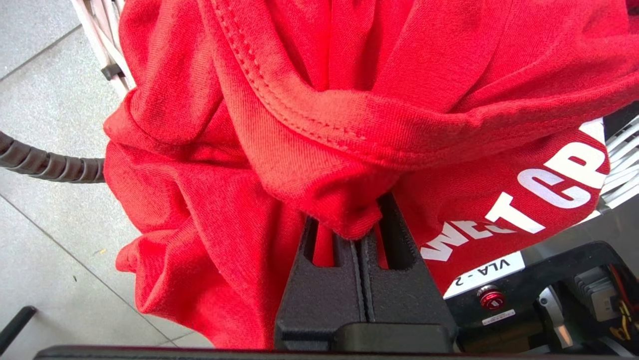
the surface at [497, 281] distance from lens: 36.0 cm
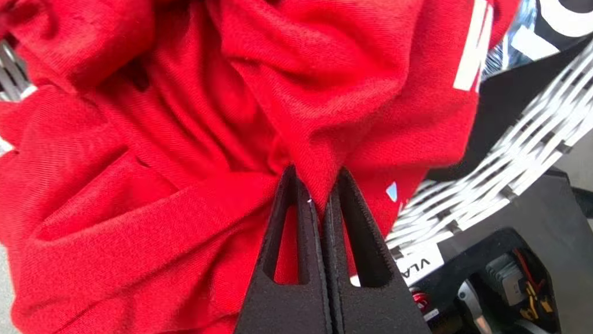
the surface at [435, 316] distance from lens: 49.5 cm
